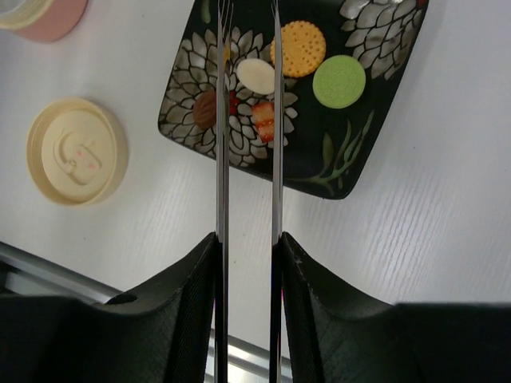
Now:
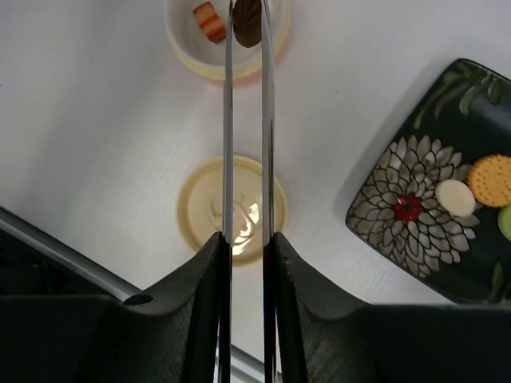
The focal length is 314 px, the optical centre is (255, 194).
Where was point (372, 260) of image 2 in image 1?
[211, 168]
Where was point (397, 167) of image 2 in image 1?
[201, 65]
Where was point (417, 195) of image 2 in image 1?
[230, 88]
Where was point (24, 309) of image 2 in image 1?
on the gripper
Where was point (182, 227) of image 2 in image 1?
[37, 178]
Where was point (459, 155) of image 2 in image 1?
[260, 36]
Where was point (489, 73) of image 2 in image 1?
out of view
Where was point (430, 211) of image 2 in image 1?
[248, 101]
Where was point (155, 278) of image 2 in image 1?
[34, 236]
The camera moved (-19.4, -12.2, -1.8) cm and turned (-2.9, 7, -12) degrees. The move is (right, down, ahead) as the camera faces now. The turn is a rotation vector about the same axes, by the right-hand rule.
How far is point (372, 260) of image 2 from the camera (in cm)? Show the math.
In image 1: (211, 168)
Lens distortion: small
With the camera's turn undone = (211, 168) rotated by (2.9, -7, 12) degrees = (179, 138)
Shift in x = 179 - 372 = -193 px
Pixels from centre = 179 - 255 = -76 px
Depth = (focal length * move right - pixels from centre * move ahead) / shift = (314 * (-19.4) - (-76) * (-1.8)) / (-193) = (-6091.6 - 136.8) / (-193) = -6228.4 / (-193) = 32.3 cm
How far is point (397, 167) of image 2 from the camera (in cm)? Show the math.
In image 1: (201, 65)
Lens distortion: small
With the camera's turn undone = (201, 65) rotated by (2.9, -7, 12) degrees = (190, 30)
Shift in x = 190 - 397 = -207 px
Pixels from centre = 190 - 255 = -65 px
Depth = (focal length * move right - pixels from centre * move ahead) / shift = (314 * (-19.4) - (-65) * (-1.8)) / (-207) = (-6091.6 - 117) / (-207) = -6208.6 / (-207) = 30.0 cm
